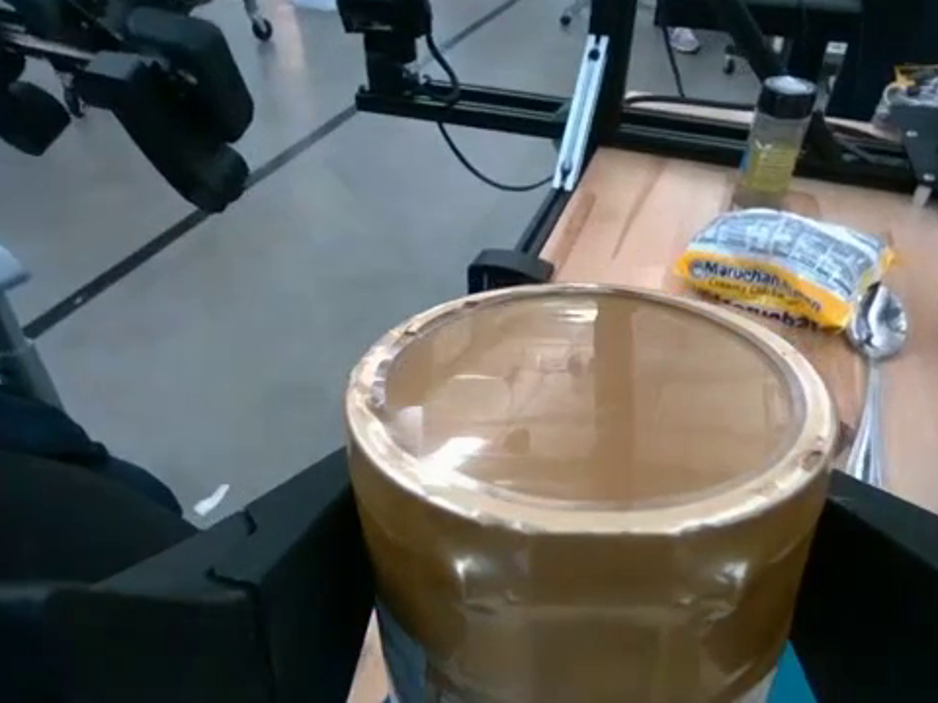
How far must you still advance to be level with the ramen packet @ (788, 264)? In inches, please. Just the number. 13.0
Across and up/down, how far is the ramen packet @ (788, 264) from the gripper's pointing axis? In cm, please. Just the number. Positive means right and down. 17.8, 3.9
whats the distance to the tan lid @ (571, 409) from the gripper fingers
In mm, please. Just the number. 21
